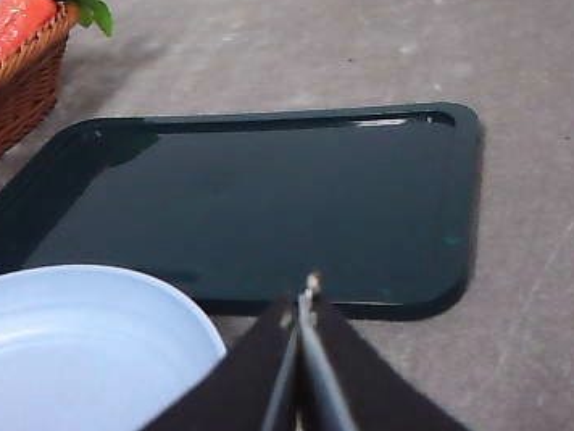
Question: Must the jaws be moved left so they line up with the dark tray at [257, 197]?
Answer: Yep.

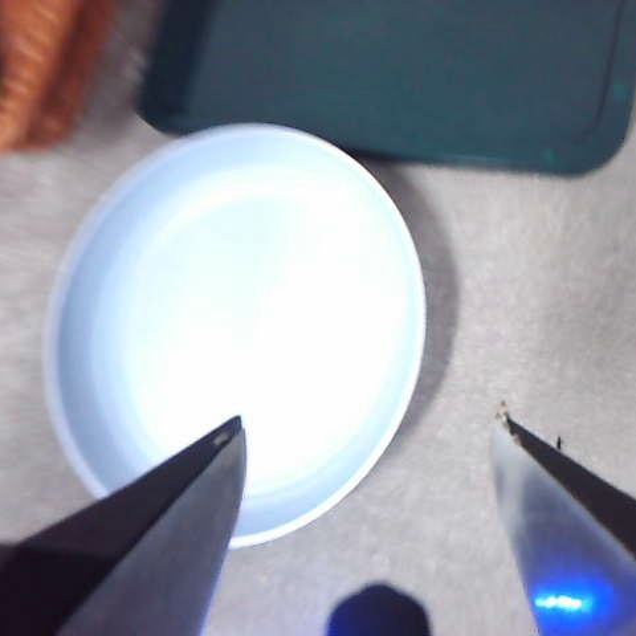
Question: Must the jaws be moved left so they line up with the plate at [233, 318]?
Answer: Yep.

